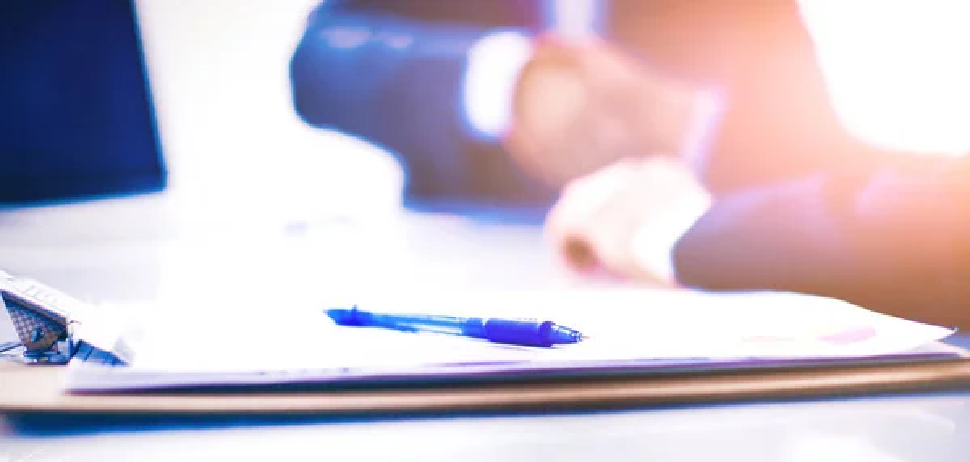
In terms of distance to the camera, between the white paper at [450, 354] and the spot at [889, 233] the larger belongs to the spot at [889, 233].
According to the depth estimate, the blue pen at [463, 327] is 38.4 cm from the camera.
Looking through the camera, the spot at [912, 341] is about 37.1 cm away.
